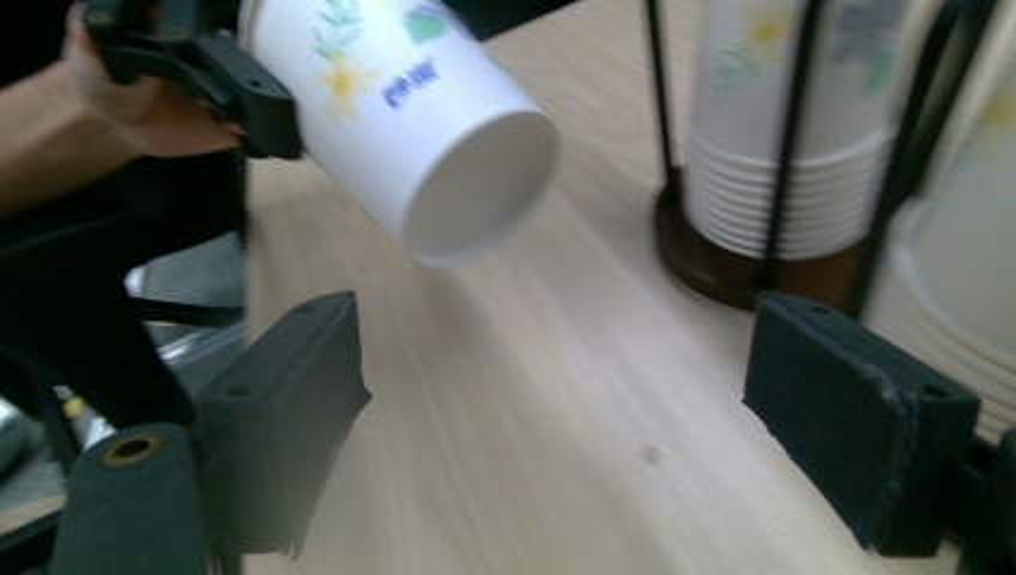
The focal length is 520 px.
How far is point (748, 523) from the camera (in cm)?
15.7
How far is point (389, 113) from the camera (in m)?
0.127
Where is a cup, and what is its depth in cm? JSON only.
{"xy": [427, 135], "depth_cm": 12.5}
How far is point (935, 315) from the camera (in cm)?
12.1
